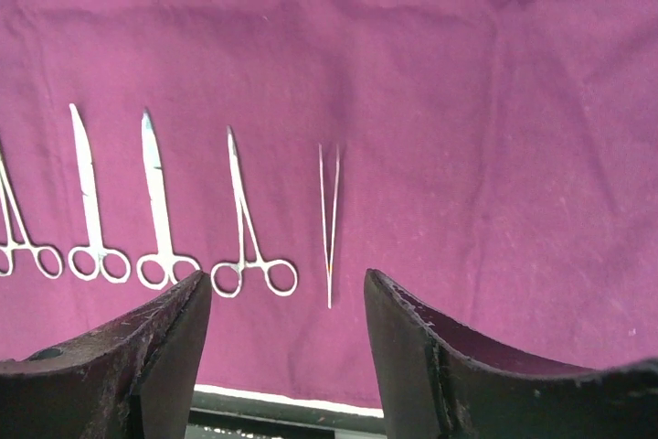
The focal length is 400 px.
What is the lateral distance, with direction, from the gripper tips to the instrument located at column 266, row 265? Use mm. From here, 18 millimetres left.
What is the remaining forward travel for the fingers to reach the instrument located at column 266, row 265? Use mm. Something like 82 millimetres.
